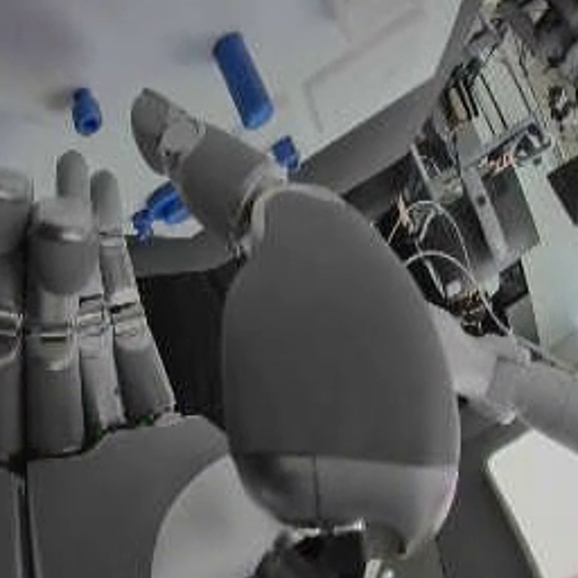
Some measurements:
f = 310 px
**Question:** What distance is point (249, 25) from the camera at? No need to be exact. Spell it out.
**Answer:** fourteen centimetres

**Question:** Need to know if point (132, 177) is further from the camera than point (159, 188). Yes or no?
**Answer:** no

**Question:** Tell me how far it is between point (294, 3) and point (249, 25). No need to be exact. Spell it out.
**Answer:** three centimetres

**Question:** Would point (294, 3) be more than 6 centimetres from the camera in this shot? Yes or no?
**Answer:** yes

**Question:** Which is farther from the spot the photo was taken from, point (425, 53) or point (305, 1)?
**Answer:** point (425, 53)

